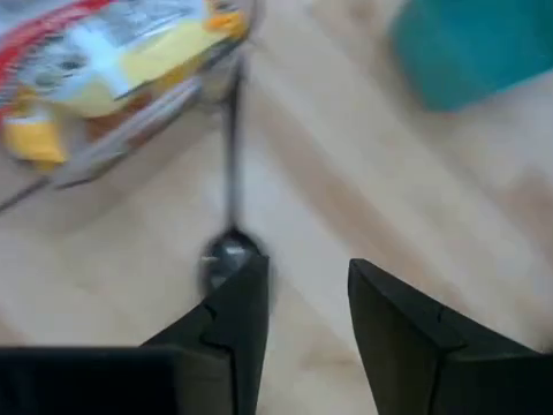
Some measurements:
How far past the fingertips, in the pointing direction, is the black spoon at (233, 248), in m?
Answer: Approx. 0.115 m.
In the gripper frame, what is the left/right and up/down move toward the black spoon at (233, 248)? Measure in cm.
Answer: The gripper should go 3.7 cm to the left and 5.0 cm down.
